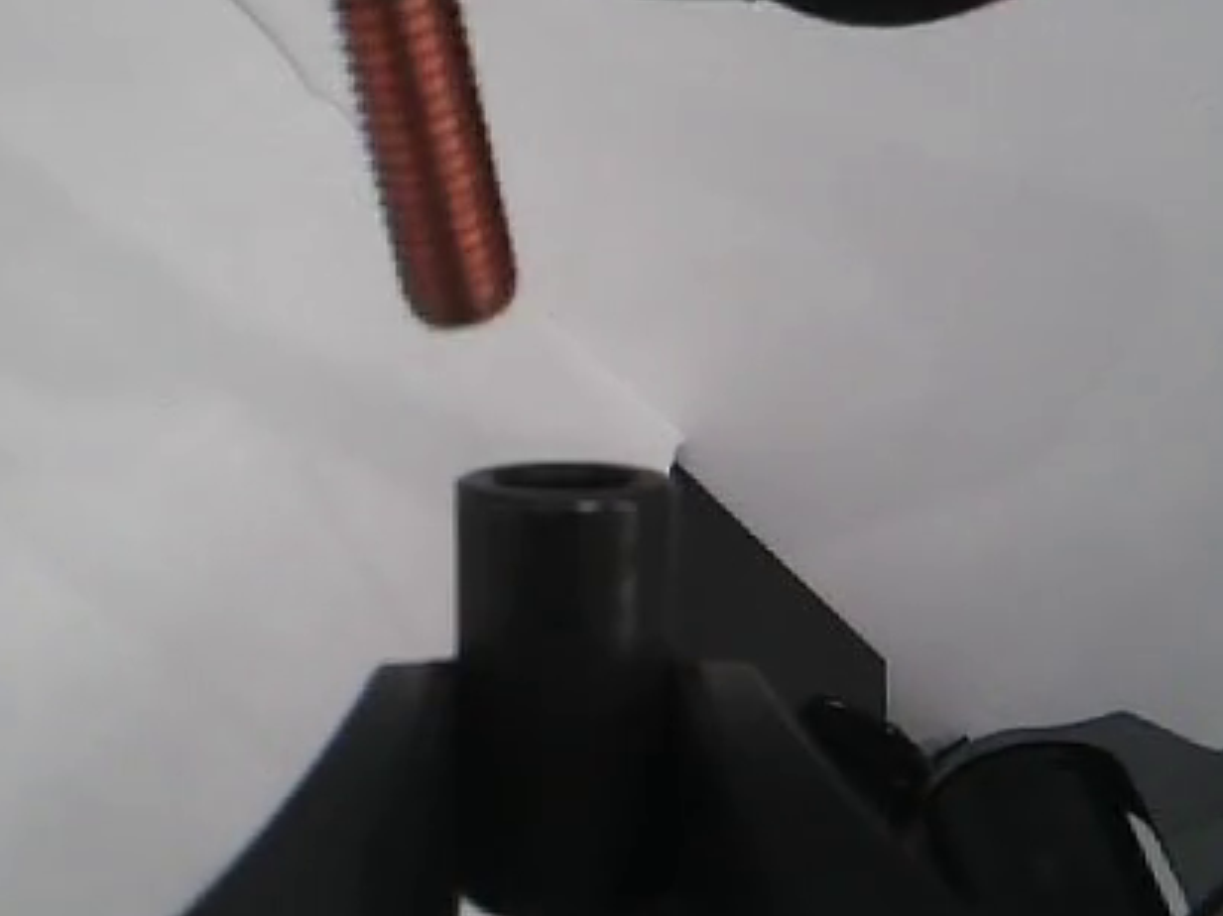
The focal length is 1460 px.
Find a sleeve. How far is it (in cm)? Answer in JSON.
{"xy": [557, 715], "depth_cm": 10.8}
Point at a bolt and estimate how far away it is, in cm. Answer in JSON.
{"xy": [427, 147], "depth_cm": 10.6}
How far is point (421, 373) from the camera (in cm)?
62.4
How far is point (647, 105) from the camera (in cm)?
66.7
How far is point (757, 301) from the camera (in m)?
0.688
